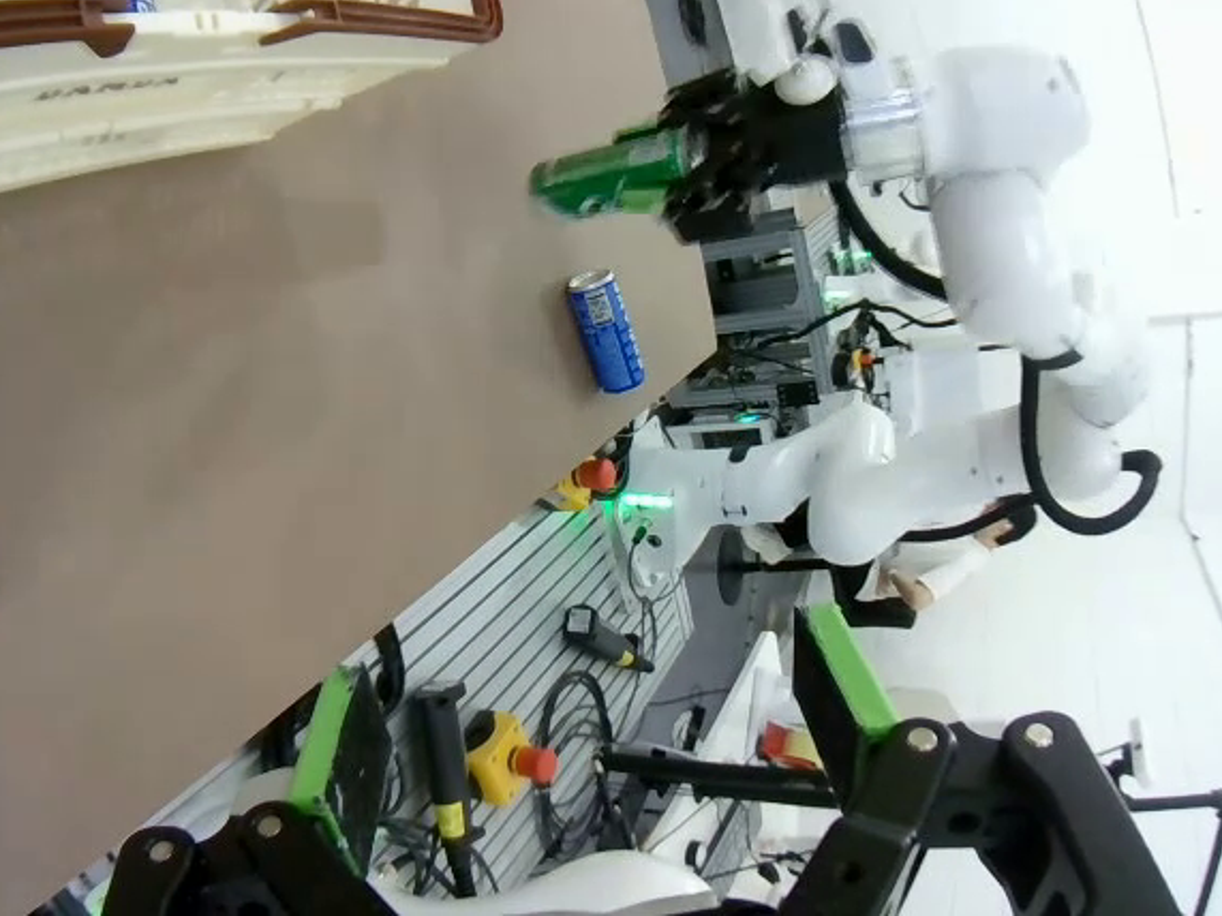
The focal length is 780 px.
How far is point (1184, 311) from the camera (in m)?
3.45
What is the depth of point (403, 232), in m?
0.61
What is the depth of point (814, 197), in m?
2.70
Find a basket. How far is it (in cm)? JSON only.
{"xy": [138, 93], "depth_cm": 27.8}
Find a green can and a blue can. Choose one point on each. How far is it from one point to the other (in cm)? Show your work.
Green can: at (628, 176), depth ~ 55.8 cm
Blue can: at (593, 294), depth ~ 80.9 cm
Difference in the image plane ~ 5.2 cm
Depth difference = 80.9 - 55.8 = 25.1 cm
Straight-line distance = sqrt(difference in the image plane**2 + depth difference**2) = sqrt(5.2**2 + 25.1**2) = 25.6 cm
